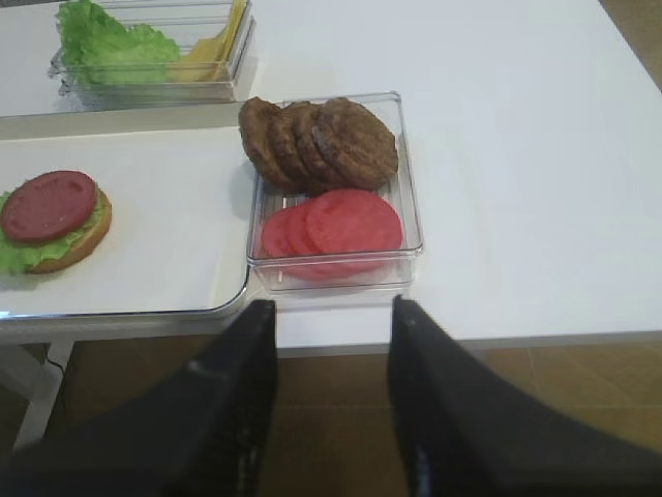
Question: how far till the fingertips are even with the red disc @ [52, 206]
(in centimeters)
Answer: 32 cm

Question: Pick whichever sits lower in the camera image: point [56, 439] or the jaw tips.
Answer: Point [56, 439]

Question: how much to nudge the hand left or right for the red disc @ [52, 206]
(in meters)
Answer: Left: 0.25 m

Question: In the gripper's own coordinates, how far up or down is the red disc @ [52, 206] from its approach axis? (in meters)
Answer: Down: 0.08 m

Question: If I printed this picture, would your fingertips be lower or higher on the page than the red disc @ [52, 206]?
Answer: Lower

